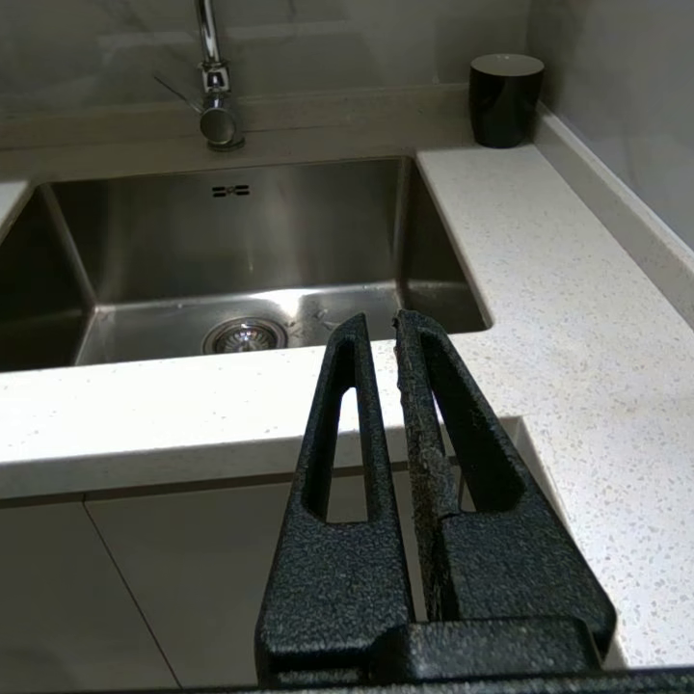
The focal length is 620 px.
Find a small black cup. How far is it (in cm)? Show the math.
Position in the image: (504, 78)
Edge pixels: (503, 148), (507, 54)
Size in pixels = sqrt((507 - 503)^2 + (148 - 54)^2) = 94 px
True size: about 10.6 cm
Depth = focal length * true size / size in pixels = 620 * 10.6 / 94 = 69.9 cm
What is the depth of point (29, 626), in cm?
59.1
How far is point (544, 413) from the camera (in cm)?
43.7
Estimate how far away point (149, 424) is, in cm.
44.0
